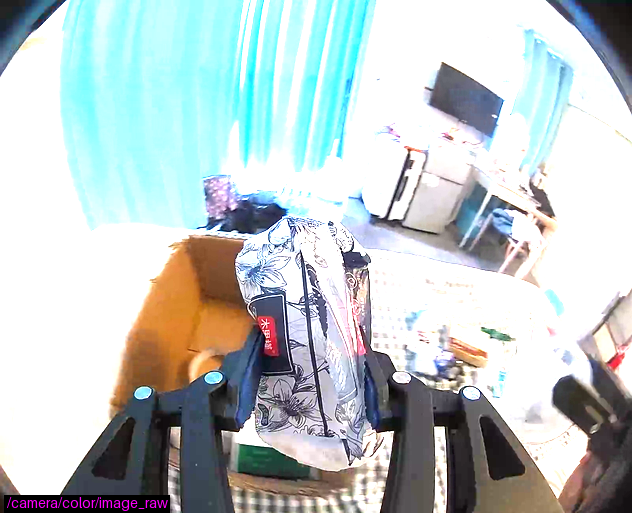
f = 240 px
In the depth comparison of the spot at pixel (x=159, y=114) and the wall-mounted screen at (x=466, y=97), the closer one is the spot at pixel (x=159, y=114).
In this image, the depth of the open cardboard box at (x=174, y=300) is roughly 28.3 centimetres.
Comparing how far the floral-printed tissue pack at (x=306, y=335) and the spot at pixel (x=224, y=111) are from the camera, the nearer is the floral-printed tissue pack at (x=306, y=335).
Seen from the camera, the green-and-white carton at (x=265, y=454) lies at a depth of 19.9 centimetres.
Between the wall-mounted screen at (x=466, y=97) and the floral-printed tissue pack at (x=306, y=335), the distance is 220.3 centimetres.
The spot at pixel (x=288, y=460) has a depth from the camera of 19.8 centimetres.
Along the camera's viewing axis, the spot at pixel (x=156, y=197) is 79.8 centimetres out.
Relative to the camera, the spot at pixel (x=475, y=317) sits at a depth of 45.0 centimetres.
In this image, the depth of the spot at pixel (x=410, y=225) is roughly 179.5 centimetres.
